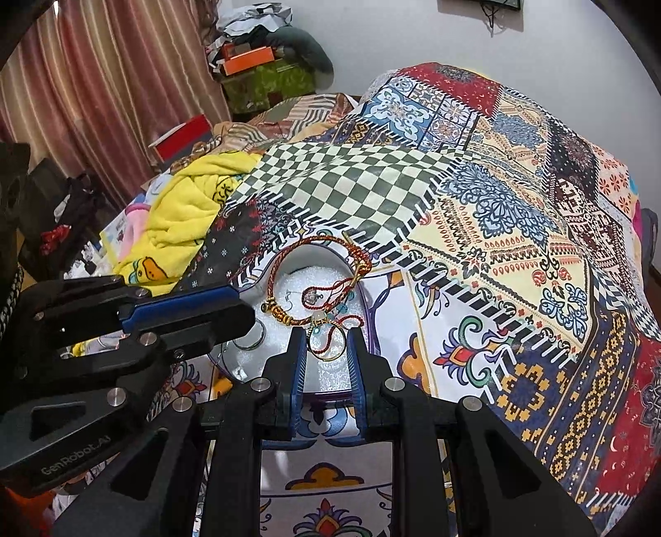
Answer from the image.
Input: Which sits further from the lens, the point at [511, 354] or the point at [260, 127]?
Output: the point at [260, 127]
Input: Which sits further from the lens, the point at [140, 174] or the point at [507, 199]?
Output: the point at [140, 174]
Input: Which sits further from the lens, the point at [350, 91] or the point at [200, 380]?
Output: the point at [350, 91]
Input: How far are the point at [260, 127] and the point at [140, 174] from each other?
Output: 101.0 centimetres
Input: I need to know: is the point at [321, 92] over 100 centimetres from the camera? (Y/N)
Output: Y
